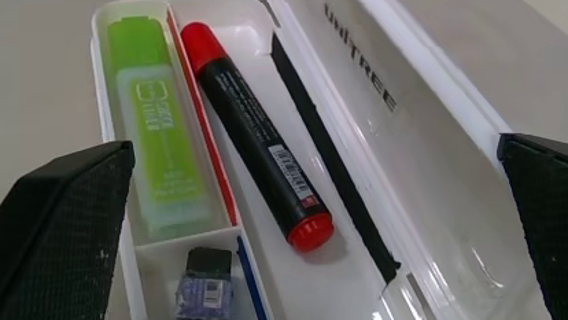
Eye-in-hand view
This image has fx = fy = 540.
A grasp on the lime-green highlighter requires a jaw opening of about 23 mm.
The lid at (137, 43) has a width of 25 mm.
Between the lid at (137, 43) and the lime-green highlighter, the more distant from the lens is the lid.
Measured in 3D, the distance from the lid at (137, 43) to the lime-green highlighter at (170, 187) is 80 mm.
